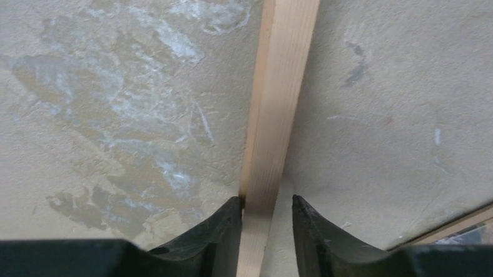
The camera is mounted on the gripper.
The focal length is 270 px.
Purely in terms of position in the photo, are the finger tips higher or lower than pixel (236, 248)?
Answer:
Higher.
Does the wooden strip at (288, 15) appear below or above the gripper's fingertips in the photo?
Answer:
Above.
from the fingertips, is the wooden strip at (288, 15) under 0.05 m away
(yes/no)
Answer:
No.
